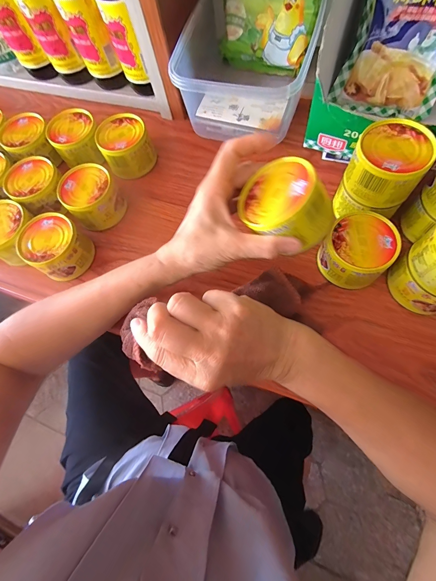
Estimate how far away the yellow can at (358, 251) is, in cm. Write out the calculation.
Edge pixels: (317, 250), (401, 249)
True size ≈ 9.3 cm
Apparent size = √((401 − 317)² + (250 − 249)²) = 84 px
Focal length ≈ 280 px
Distance from the camera = focal length × true size / apparent size = 280 × 9.3 / 84 = 31.0 cm
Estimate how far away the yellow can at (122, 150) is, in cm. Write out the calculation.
Edge pixels: (112, 115), (138, 178)
True size ≈ 9.9 cm
Apparent size = √((138 − 112)² + (178 − 115)²) = 68 px
Distance from the camera = focal length × true size / apparent size = 280 × 9.9 / 68 = 40.8 cm
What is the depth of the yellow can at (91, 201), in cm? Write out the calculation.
Edge pixels: (68, 170), (119, 221)
True size ≈ 9.9 cm
Apparent size = √((119 − 68)² + (221 − 170)²) = 72 px
Distance from the camera = focal length × true size / apparent size = 280 × 9.9 / 72 = 38.5 cm
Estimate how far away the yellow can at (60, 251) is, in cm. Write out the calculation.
Edge pixels: (28, 221), (82, 275)
True size ≈ 9.5 cm
Apparent size = √((82 − 28)² + (275 − 221)²) = 76 px
Distance from the camera = focal length × true size / apparent size = 280 × 9.5 / 76 = 35.0 cm
